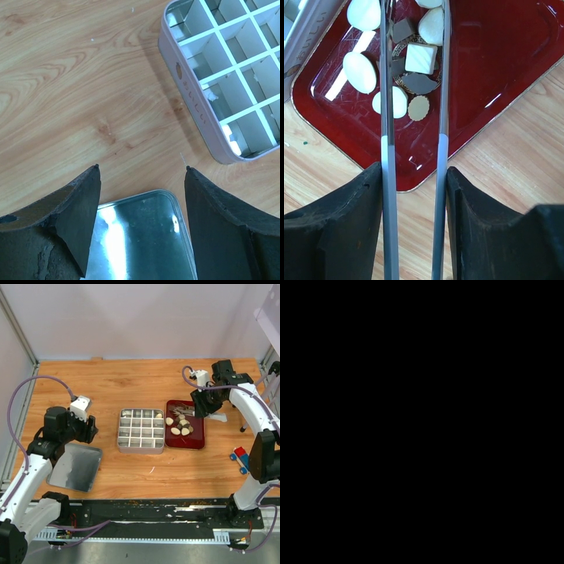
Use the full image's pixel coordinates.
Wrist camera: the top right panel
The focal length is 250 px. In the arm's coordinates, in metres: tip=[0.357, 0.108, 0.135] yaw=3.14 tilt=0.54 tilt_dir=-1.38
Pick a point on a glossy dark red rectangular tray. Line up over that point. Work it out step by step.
Glossy dark red rectangular tray: at (506, 57)
Where the gripper would land: (432, 117)
Offset right in the image ~ 0.068 m
Offset up in the image ~ 0.058 m
Image right, in the arm's axes = (cos(yaw), sin(yaw)) = (cos(3.14), sin(3.14)) = (-1.000, 0.002)
Image up, in the arm's axes = (-sin(yaw), cos(yaw)) = (-0.002, -1.000)
Move = offset right * image right + offset up * image up = 0.068 * (-1.000, 0.002) + 0.058 * (-0.002, -1.000) = (-0.068, -0.058) m
Target = tip + move = (0.357, 0.108) + (-0.068, -0.058) = (0.289, 0.050) m
Length of the move = sqrt((-0.068)**2 + (-0.058)**2) = 0.089 m
Lined up already (within 0.02 m)? 0.089 >= 0.02, so no
